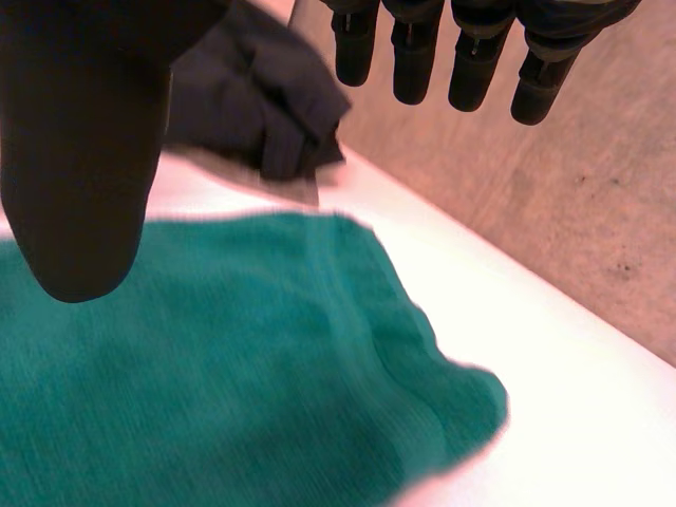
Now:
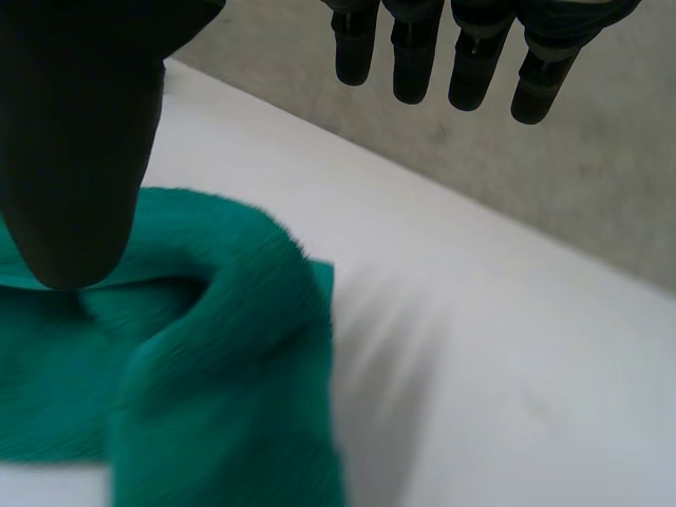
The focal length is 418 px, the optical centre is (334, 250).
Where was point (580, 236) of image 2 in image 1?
out of view
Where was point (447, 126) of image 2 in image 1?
[631, 264]
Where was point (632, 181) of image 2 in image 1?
out of view
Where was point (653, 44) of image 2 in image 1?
out of view
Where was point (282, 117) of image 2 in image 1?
[443, 220]
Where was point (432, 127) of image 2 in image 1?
[612, 261]
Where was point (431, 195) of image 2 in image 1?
[602, 338]
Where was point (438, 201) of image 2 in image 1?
[610, 347]
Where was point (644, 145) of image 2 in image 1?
out of view
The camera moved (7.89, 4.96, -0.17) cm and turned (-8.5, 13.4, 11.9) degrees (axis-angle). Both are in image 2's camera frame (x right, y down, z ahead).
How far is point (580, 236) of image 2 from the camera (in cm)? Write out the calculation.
Same point in image 1: out of view, so can't triangulate
Depth ~ 60.8 cm
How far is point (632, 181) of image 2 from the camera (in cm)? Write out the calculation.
Same point in image 1: out of view, so can't triangulate
Depth ~ 55.5 cm
